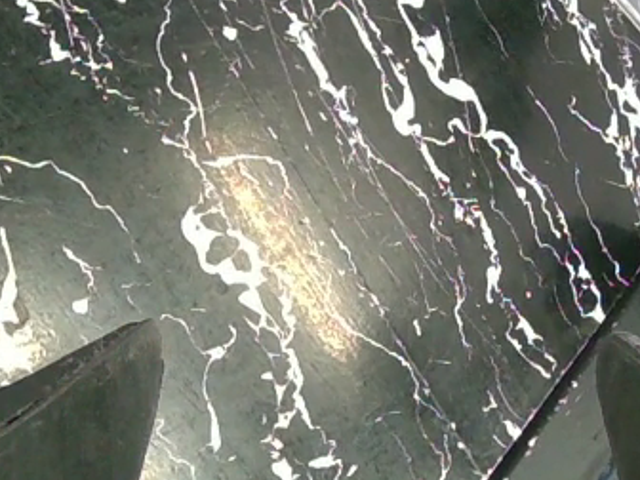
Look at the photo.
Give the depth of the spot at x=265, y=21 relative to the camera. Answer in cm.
Roughly 34.8 centimeters.

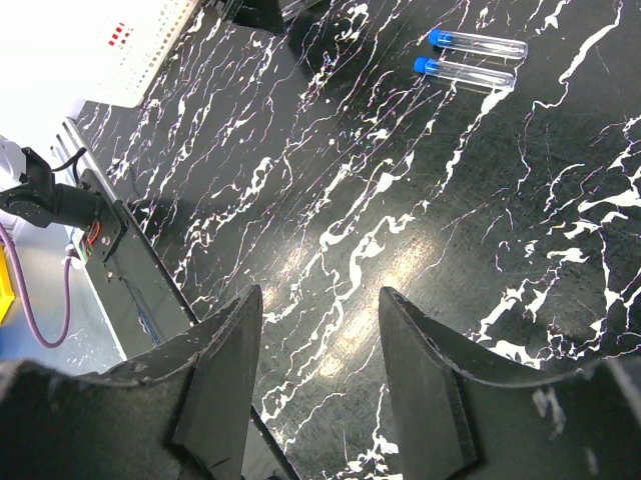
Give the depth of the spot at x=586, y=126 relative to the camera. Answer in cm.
Roughly 27.3 centimeters.

